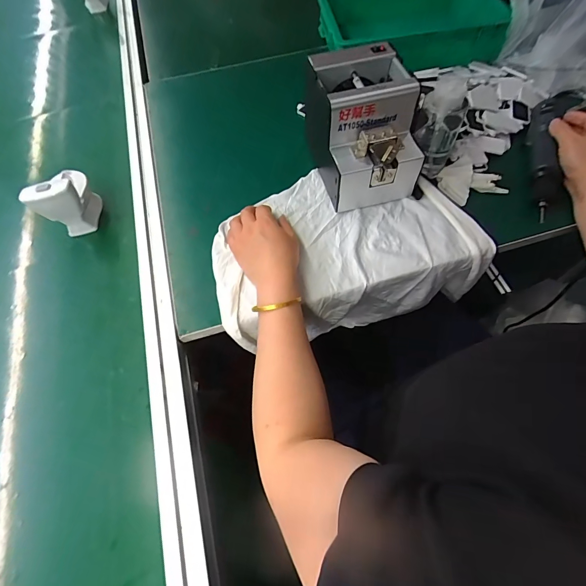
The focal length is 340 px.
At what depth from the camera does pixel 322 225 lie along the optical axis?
521 millimetres

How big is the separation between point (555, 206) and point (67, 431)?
71.2 centimetres

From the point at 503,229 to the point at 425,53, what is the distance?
1.284 ft

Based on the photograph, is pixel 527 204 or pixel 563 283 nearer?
pixel 527 204

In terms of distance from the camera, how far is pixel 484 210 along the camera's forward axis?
0.522 meters

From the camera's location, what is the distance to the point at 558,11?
591 mm

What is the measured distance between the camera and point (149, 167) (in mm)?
596

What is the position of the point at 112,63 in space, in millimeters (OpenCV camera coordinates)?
(-398, -506, 750)

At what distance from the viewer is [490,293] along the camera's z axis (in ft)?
2.892

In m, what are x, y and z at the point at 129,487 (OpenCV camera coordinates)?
(-0.178, 0.213, 0.373)

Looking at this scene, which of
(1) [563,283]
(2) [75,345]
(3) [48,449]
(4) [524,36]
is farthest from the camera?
(1) [563,283]

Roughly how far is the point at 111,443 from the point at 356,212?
0.447 m

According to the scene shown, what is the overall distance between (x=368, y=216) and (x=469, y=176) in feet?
0.563

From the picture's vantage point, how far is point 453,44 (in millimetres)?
657

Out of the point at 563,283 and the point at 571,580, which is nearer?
the point at 571,580

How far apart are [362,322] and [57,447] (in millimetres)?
475

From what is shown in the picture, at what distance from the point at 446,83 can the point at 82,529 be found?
0.699 m

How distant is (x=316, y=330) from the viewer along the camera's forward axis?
535mm

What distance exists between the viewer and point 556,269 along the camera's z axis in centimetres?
82.8

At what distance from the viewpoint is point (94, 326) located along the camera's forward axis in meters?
0.492

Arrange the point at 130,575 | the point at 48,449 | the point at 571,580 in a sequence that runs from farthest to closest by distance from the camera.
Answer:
1. the point at 48,449
2. the point at 130,575
3. the point at 571,580

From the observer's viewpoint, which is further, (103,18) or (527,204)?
(103,18)

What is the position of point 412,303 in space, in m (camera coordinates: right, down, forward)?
(0.200, 0.018, 0.572)
